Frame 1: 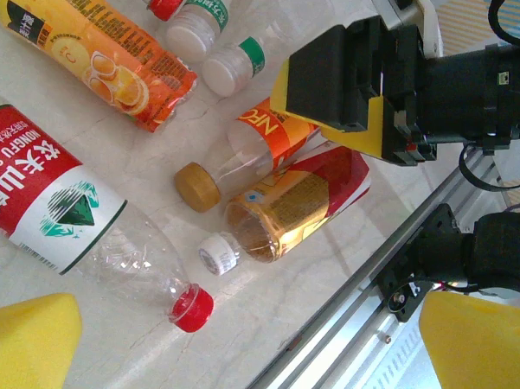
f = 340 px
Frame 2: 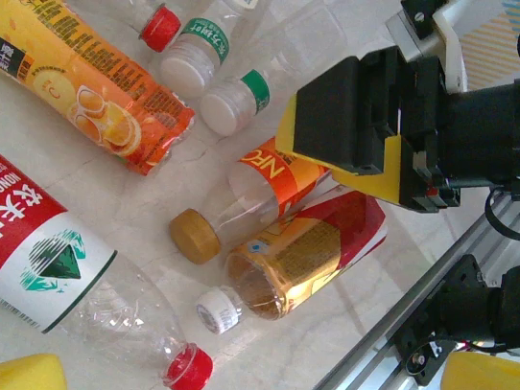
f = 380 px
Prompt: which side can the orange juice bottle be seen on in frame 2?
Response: Left

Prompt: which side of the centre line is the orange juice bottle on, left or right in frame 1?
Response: Left

